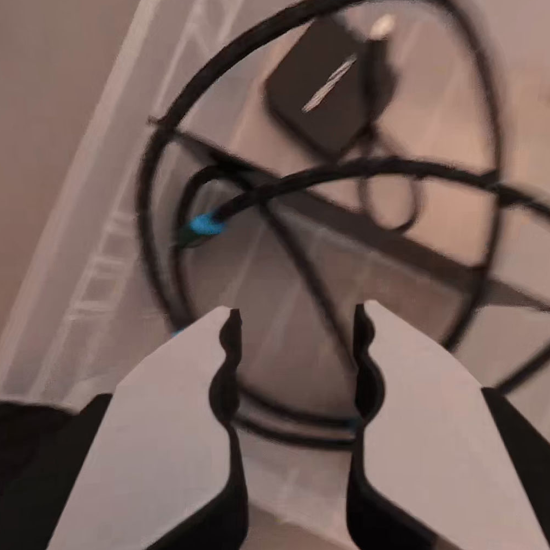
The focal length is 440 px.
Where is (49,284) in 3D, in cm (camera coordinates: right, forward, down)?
(-9.4, 19.2, 0.7)

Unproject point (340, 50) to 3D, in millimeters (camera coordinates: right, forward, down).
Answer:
(38, 264, -121)

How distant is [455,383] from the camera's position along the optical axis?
0.091m

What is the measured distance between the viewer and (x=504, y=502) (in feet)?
0.207

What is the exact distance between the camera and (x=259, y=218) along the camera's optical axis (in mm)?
279

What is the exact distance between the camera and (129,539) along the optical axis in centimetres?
6.1

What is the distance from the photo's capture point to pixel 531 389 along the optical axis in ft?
0.819

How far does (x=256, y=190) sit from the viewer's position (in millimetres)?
203

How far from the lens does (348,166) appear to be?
0.573ft

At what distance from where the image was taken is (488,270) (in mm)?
176

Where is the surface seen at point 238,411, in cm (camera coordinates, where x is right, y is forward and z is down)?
(-2.2, 27.1, 8.9)

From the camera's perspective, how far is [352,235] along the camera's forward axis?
256 mm
